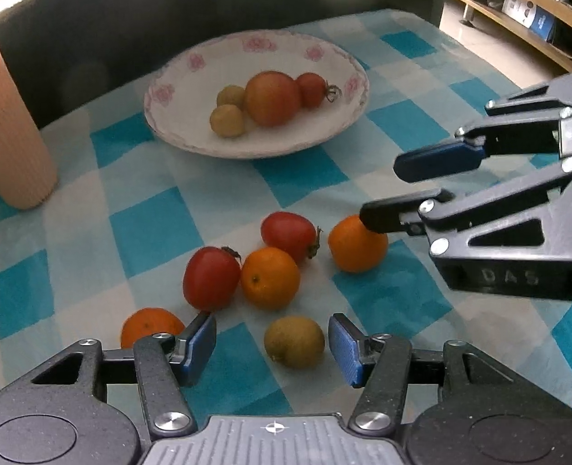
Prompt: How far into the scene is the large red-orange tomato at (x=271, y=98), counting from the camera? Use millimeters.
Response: 233mm

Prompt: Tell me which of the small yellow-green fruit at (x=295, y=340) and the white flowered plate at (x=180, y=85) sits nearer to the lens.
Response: the small yellow-green fruit

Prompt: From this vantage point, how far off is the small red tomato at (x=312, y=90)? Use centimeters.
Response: 25.4cm

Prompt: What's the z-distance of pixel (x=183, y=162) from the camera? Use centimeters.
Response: 24.6cm

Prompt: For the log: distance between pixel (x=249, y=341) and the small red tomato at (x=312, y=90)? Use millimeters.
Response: 192mm

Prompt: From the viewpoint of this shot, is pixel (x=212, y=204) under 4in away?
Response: no

